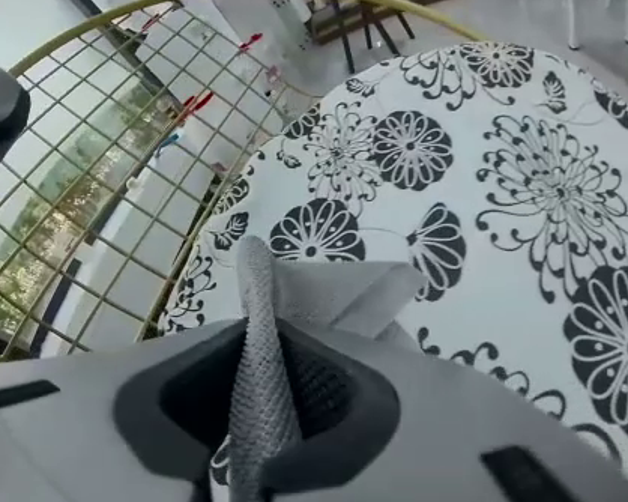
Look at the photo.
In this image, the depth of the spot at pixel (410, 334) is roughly 13.5 centimeters.
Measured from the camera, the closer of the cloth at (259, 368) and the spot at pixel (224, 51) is the cloth at (259, 368).
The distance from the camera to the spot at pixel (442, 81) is 17.0 centimeters.
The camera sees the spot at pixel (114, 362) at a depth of 5.8 centimeters.
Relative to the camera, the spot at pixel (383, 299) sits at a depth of 13.6 centimeters.
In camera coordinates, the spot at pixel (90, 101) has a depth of 69.0 centimeters.
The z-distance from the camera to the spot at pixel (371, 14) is 81.3 centimeters.
